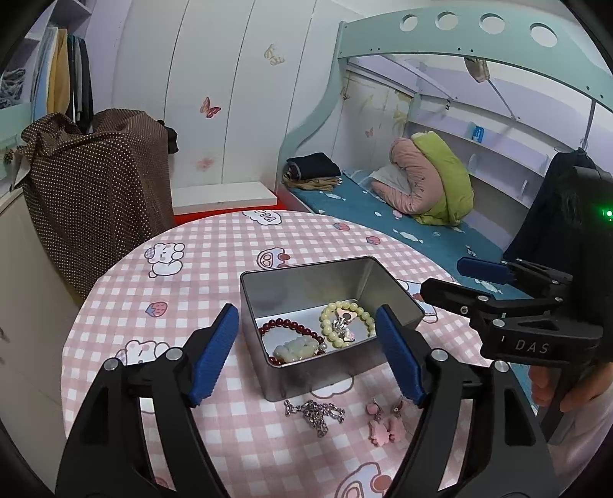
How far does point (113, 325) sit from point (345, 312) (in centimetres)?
26.4

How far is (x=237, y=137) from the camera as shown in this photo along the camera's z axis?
1.30 metres

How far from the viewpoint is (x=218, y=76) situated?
3.343 ft

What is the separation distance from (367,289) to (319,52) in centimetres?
160.2

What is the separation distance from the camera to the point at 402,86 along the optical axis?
1.52 meters

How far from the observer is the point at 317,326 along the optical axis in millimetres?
239

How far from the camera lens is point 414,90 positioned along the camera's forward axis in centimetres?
156.5

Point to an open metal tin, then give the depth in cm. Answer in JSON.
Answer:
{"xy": [398, 306], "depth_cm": 21.5}

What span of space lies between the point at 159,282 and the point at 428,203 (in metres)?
1.40

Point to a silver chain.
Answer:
(314,414)

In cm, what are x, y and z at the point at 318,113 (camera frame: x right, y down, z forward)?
(7.8, -89.4, 141.5)

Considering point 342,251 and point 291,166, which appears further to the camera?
point 291,166

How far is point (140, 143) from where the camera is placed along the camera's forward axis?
1.810 feet

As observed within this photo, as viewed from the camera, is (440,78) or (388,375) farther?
(440,78)

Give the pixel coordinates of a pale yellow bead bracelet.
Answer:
(346, 323)

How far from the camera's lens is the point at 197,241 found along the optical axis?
0.33 meters

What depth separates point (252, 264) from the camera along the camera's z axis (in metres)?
0.31

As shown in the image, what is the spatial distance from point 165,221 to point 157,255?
2.361 ft

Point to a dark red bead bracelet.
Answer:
(284, 324)

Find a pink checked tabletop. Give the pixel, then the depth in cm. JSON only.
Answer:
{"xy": [126, 306], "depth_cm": 20.4}

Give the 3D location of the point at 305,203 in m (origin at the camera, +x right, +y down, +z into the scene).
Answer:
(-0.004, -0.232, 1.282)
